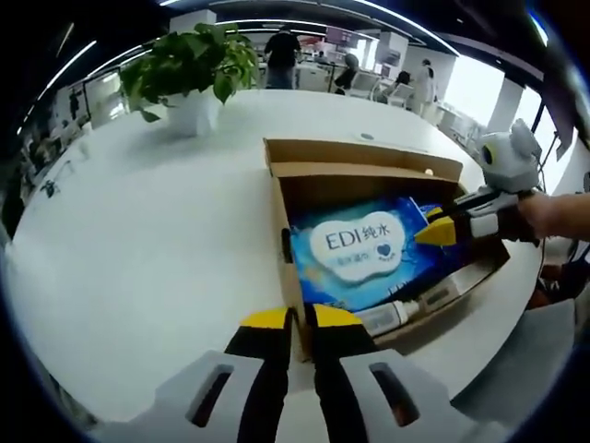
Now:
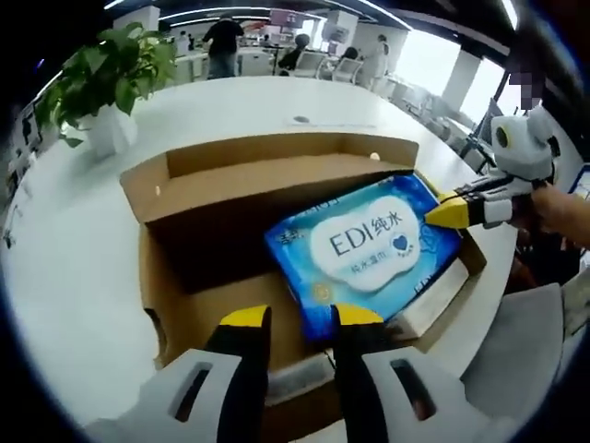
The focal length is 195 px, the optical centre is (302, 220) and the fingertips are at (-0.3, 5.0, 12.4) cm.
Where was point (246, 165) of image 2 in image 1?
[324, 163]
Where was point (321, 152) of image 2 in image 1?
[383, 164]
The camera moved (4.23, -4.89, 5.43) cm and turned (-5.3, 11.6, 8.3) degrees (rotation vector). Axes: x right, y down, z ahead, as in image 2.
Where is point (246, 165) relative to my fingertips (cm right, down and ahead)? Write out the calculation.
Match in image 1: (324, 163)
Lens distortion: too large to triangulate
Depth by eye ≈ 25.0 cm
Right of the camera ≈ -7.5 cm
Down from the camera ≈ -7.4 cm
Offset = (right, down, depth) - fingertips = (-7.5, -7.4, 25.0) - (-0.3, 5.0, 12.4) = (-7.2, -12.4, 12.6) cm
Between the fingers? no
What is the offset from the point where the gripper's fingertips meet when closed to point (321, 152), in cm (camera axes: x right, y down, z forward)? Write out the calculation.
Match in image 1: (383, 164)
Lens distortion: too large to triangulate
Depth by eye ≈ 32.0 cm
Right of the camera ≈ 3.3 cm
Down from the camera ≈ -11.5 cm
Offset = (right, down, depth) - fingertips = (3.3, -11.5, 32.0) - (-0.3, 5.0, 12.4) = (3.6, -16.5, 19.6) cm
Between the fingers? no
